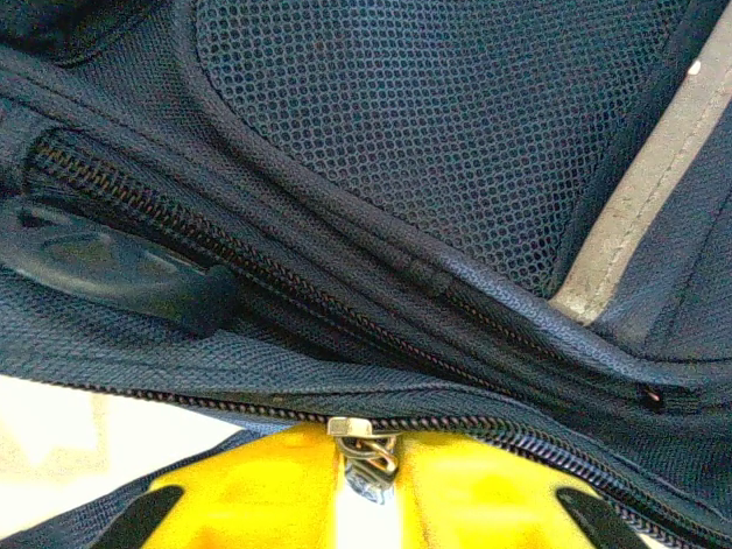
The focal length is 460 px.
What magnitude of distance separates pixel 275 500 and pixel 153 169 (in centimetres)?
7.9

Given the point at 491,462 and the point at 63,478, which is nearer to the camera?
the point at 491,462

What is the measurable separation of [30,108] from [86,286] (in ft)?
0.17

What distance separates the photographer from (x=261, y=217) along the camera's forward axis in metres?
0.10

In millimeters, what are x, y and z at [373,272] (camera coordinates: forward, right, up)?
(107, 2, 1)

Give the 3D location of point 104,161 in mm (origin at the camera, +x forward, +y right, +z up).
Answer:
(105, -60, 26)

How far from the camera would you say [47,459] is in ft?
0.57

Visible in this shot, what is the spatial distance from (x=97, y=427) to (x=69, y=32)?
139mm

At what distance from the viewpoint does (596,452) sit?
0.09 meters

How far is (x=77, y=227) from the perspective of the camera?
9.5cm

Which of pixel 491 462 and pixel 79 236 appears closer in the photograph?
pixel 491 462

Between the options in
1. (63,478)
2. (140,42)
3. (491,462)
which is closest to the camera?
(491,462)

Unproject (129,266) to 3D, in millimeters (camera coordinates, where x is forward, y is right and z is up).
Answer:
(91, -47, 2)

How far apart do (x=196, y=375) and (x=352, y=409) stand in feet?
0.10

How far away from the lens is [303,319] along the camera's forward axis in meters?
0.11

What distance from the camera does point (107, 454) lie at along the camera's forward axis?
17.5cm

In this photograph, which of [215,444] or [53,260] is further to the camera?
[215,444]

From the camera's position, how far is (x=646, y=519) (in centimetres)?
9.8

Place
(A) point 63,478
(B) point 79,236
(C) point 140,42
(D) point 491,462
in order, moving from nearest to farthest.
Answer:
(D) point 491,462
(B) point 79,236
(C) point 140,42
(A) point 63,478

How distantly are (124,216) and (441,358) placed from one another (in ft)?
0.27

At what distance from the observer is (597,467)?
0.299 feet

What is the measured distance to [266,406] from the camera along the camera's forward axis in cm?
8.2
